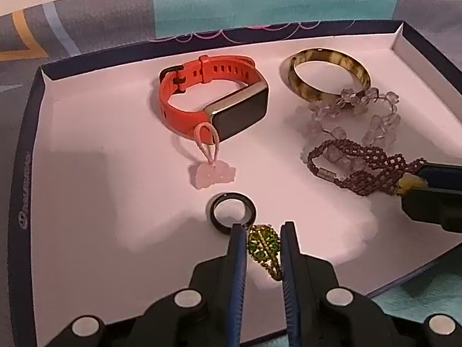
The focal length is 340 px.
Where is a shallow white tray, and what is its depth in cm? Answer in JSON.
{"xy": [84, 145], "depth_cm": 17.5}
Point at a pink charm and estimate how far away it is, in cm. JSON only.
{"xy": [212, 172], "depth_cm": 17.2}
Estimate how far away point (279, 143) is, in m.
0.19
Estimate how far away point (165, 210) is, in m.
0.16
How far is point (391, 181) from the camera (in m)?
0.18
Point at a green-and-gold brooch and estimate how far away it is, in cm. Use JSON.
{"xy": [262, 245], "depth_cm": 12.4}
